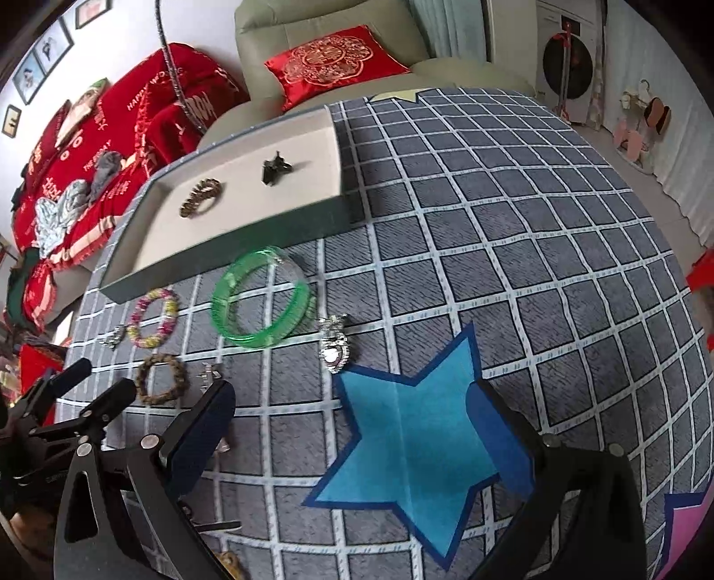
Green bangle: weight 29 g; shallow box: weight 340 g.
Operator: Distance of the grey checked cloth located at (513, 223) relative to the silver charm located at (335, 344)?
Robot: 157mm.
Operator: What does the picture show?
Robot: A gripper is over a table with a grey checked cover, a blue star, bracelets and other small accessories, and a shallow box, in a room with a red-covered sofa and a green armchair.
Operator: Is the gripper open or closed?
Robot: It's open.
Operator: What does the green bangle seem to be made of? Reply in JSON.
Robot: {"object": "green bangle", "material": "translucent plastic, glass or stone"}
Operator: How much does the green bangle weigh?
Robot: The green bangle weighs 29 g.
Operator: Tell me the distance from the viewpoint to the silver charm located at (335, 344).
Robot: 161mm.
